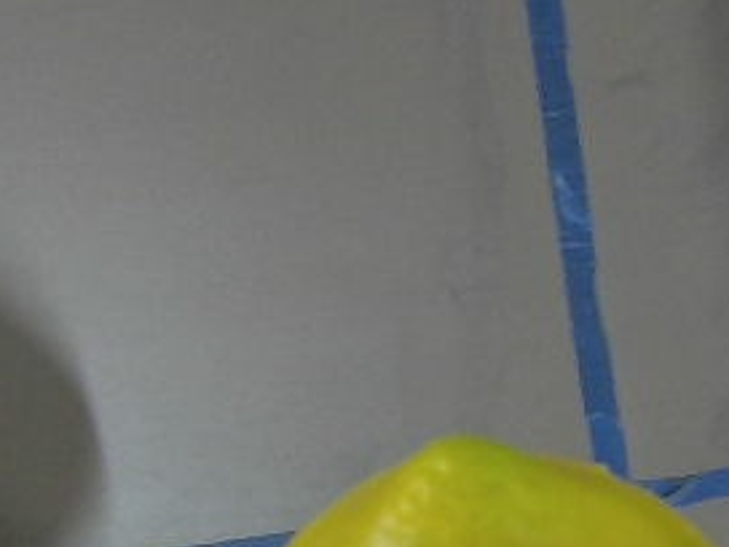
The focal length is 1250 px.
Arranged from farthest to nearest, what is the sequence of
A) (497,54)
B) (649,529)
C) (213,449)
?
(213,449) > (497,54) > (649,529)

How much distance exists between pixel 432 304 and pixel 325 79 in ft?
0.230

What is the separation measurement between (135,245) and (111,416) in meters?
0.051

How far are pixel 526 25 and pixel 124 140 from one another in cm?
11.5

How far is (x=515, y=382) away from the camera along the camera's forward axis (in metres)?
0.358

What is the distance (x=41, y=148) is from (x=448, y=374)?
0.429ft

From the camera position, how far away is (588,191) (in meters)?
0.346

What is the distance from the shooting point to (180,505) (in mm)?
369

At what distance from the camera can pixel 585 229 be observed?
1.141 feet

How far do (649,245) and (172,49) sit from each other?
143 millimetres

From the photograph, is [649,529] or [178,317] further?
[178,317]

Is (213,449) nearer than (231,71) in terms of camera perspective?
No

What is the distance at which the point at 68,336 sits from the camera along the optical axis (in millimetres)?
360

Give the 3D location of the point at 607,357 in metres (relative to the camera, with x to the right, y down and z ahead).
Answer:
(0.069, 0.024, 0.355)

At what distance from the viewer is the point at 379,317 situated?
1.166ft

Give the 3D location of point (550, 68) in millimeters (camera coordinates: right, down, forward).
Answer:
(51, -56, 339)

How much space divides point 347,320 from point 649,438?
0.094m

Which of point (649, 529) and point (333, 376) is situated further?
point (333, 376)

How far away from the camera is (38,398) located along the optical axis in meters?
0.364

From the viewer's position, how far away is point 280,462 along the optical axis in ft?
1.199

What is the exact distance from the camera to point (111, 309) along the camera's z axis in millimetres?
358

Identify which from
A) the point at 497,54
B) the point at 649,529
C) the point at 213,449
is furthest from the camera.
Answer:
the point at 213,449

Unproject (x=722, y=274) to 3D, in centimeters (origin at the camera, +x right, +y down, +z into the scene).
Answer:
(10.1, 0.0, 34.9)
